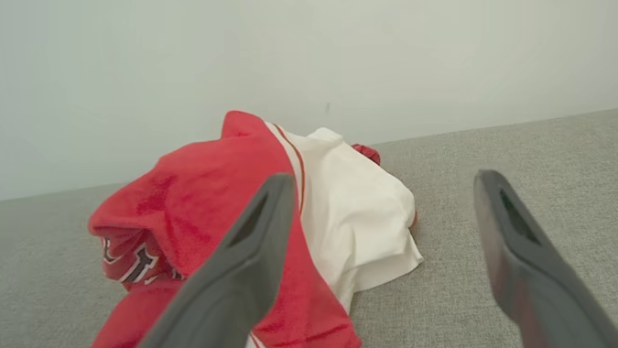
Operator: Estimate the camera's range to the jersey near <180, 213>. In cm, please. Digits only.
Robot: 22.0
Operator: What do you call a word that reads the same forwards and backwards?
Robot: A palindrome
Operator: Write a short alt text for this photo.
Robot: A crumpled red and white garment lies on a grey surface in front of a robot gripper's two fingers.
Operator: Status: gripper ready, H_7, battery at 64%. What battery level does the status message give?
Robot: The status message gives a battery level of 64%.
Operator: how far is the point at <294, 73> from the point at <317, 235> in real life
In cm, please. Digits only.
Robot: 40.4
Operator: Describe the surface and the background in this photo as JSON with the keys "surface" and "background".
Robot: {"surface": "grey, fabric-like", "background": "plain pale wall or panel"}
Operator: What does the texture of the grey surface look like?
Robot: It has a finely speckled, woven-looking texture.
